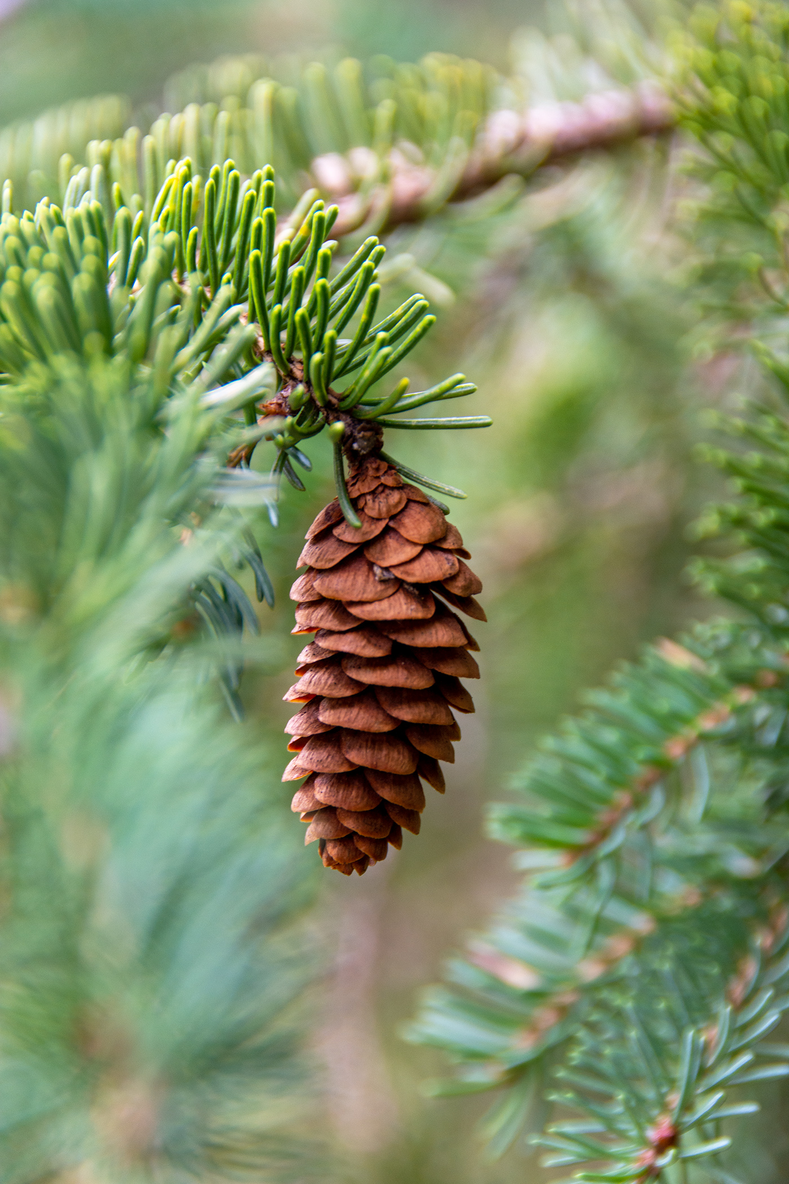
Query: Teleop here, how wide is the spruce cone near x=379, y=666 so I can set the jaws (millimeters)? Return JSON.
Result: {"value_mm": 23}
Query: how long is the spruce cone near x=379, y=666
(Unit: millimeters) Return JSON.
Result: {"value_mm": 52}
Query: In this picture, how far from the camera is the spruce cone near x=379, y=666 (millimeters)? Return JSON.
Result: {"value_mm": 142}
